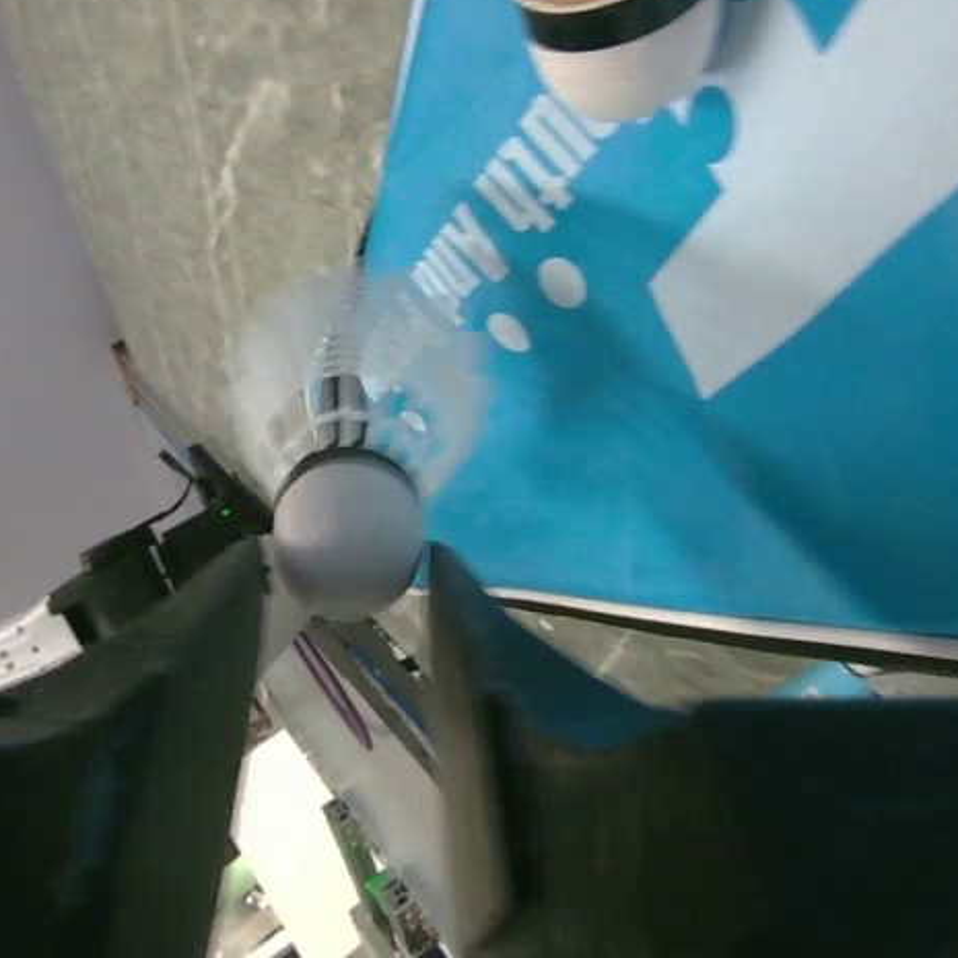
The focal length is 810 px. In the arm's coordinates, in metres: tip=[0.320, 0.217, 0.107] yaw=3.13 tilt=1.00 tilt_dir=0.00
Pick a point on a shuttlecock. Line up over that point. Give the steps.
Shuttlecock: at (625, 40)
Going straight down, the gripper lands at: (343, 560)
Error right in the image ≈ -0.004 m
Error up in the image ≈ 0.080 m
Image right, in the arm's axes = (cos(yaw), sin(yaw)) = (cos(3.13), sin(3.13)) = (-1.000, 0.012)
Image up, in the arm's axes = (-sin(yaw), cos(yaw)) = (-0.012, -1.000)
Move = error right * image right + error up * image up = -0.004 * (-1.000, 0.012) + 0.080 * (-0.012, -1.000) = (0.003, -0.080) m
Goal = tip + move = (0.320, 0.217) + (0.003, -0.080) = (0.323, 0.137) m
Distance to move = sqrt(0.003^2 + (-0.080)^2) = 0.080 m
Lined up before moving (within 0.02 m)? 0.080 >= 0.02, so no
